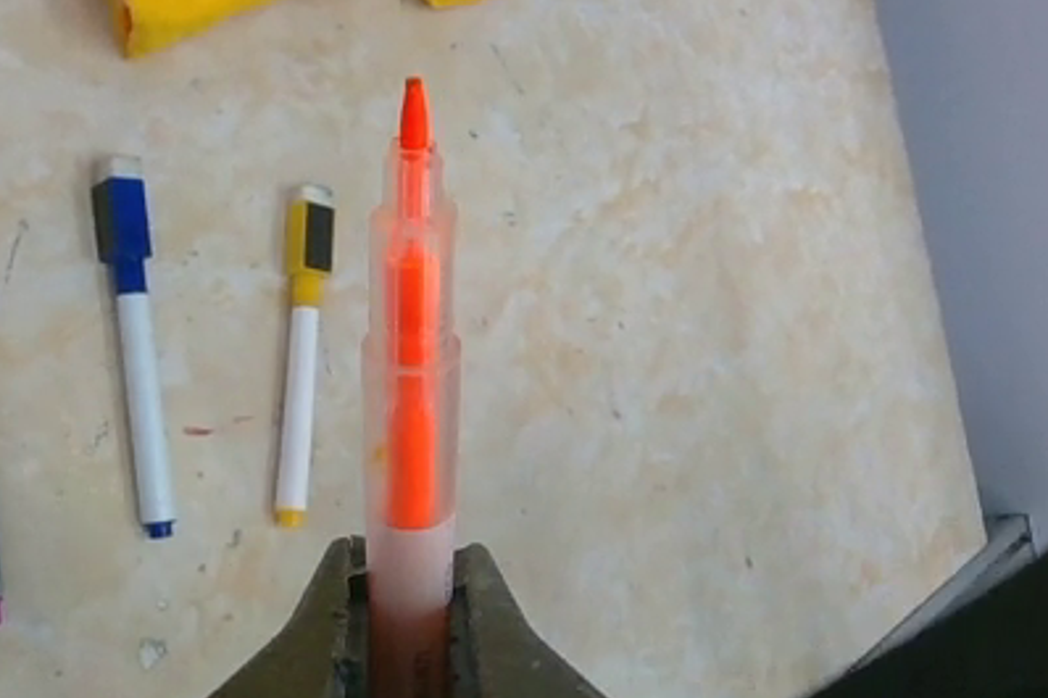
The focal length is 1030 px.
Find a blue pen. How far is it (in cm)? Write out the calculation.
Position in the image: (119, 193)
Endpoints: (114, 159), (156, 539)
Size in the image = √((156 - 114)² + (539 - 159)²) = 382 px
True size ≈ 11.0 cm
Depth = focal length × true size / size in the image = 1030 × 11.0 / 382 = 29.7 cm
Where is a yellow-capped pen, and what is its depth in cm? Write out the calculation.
Position in the image: (312, 201)
Endpoints: (285, 525), (314, 184)
Size in the image = √((314 - 285)² + (525 - 184)²) = 342 px
True size ≈ 11.4 cm
Depth = focal length × true size / size in the image = 1030 × 11.4 / 342 = 34.3 cm
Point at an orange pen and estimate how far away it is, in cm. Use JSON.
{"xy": [412, 351], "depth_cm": 9.8}
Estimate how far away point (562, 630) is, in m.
0.413
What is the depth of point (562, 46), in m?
0.448
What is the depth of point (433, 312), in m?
0.097
